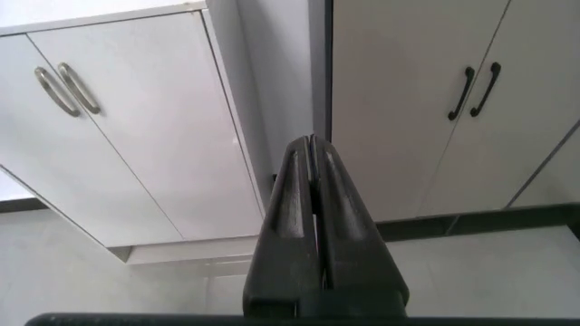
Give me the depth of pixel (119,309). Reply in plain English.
The camera is separated from pixel (119,309) by 840 millimeters.
